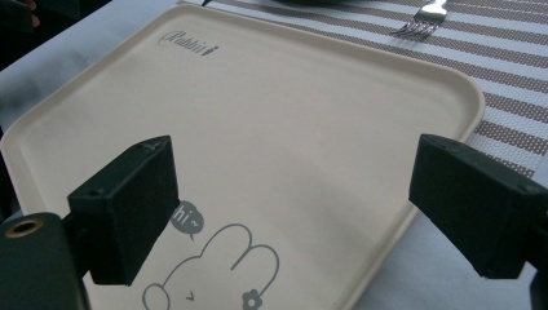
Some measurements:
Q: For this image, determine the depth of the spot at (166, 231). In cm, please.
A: 18.5 cm
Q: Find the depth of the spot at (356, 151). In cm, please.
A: 17.9 cm
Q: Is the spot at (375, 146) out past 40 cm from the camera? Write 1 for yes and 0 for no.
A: 0
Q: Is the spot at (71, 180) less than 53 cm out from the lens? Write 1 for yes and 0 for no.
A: 1
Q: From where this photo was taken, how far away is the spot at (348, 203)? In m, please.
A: 0.161 m
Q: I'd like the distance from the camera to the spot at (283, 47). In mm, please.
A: 266 mm
